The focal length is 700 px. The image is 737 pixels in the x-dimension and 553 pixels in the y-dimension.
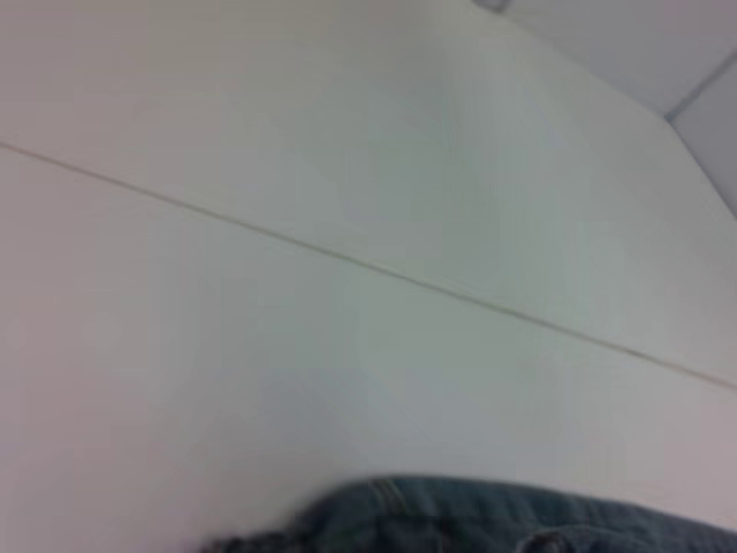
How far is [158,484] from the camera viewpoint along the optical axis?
0.260 meters

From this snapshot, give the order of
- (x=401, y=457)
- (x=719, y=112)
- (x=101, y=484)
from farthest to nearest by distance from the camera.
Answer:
(x=719, y=112)
(x=401, y=457)
(x=101, y=484)

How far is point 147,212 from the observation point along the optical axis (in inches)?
13.62

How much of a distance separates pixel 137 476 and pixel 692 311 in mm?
573

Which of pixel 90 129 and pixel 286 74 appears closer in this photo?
pixel 90 129

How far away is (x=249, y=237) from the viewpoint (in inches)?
14.82

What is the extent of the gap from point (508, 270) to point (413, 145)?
128 mm

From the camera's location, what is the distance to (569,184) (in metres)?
0.706

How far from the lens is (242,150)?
1.395 feet

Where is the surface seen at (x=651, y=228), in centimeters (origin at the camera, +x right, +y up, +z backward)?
(31.2, 5.5, -76.0)

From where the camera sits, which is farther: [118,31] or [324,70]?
[324,70]

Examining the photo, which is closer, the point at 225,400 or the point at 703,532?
the point at 225,400

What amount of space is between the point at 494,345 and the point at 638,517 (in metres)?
0.127

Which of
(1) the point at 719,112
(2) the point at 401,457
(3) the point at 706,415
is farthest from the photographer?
(1) the point at 719,112

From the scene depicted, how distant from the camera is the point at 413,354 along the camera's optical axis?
1.282 feet

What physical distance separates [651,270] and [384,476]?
1.509ft

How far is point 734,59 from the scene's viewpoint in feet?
3.513

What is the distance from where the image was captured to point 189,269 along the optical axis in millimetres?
337

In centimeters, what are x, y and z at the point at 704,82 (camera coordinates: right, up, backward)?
(53.3, 30.6, -109.9)

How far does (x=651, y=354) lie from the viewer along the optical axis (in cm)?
56.4

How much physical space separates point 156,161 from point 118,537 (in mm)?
202

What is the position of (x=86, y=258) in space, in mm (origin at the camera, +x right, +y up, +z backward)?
(-119, 9, -307)

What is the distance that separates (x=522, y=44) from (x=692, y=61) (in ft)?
1.044
